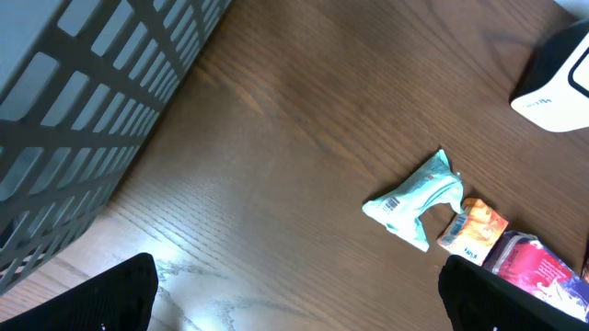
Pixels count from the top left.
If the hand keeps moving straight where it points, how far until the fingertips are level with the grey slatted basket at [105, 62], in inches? 3.2in
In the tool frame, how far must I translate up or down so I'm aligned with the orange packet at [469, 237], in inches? down: 6.5in
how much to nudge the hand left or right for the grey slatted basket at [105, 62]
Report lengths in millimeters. left: 92mm
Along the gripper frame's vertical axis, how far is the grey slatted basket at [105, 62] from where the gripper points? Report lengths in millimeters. up: 54mm
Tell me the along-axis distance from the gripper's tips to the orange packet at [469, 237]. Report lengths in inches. 8.5in
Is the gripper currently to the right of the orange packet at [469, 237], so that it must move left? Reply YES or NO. NO
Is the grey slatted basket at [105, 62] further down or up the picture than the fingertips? up
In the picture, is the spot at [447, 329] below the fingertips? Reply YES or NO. YES
